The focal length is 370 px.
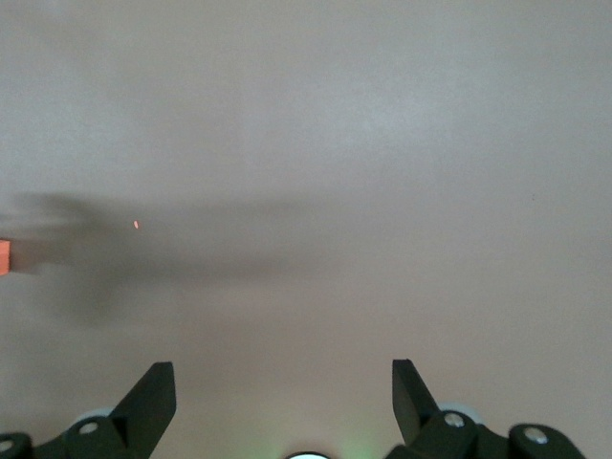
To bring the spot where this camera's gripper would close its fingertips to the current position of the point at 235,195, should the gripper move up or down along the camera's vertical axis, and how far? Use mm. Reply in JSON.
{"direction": "up", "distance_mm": 120}

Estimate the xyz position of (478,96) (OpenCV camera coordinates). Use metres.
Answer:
(0.266, -0.211, 0.574)

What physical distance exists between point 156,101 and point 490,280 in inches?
25.00

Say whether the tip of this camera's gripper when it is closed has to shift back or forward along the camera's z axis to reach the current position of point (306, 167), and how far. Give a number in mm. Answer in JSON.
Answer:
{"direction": "forward", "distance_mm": 446}

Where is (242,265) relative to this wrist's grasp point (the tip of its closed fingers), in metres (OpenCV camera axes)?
(-0.105, 0.000, 0.486)

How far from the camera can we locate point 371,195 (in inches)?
24.20

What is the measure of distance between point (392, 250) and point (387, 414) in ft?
1.06

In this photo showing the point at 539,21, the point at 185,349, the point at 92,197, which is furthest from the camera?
the point at 185,349

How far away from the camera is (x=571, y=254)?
0.62m

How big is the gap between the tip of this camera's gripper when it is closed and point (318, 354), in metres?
0.54

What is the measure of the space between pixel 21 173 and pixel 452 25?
749 mm

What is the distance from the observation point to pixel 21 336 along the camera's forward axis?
2.294 ft

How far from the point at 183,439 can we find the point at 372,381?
0.40 m

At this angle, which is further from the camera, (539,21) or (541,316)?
(541,316)

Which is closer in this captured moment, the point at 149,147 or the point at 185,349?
the point at 149,147

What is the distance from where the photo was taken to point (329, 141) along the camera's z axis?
1.966 ft

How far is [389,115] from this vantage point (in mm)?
587

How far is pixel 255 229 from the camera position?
63.6 centimetres

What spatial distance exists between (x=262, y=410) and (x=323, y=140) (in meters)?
0.52

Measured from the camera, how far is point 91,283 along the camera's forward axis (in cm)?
67.1

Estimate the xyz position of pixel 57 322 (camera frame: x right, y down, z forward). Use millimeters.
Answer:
(-472, 173, 690)

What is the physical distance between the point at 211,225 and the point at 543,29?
1.978ft

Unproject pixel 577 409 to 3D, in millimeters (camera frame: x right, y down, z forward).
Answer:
(496, 330, 677)

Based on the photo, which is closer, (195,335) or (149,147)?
(149,147)

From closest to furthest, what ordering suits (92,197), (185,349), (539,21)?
(539,21), (92,197), (185,349)

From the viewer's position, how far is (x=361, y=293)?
650 mm

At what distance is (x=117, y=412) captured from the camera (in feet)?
0.38
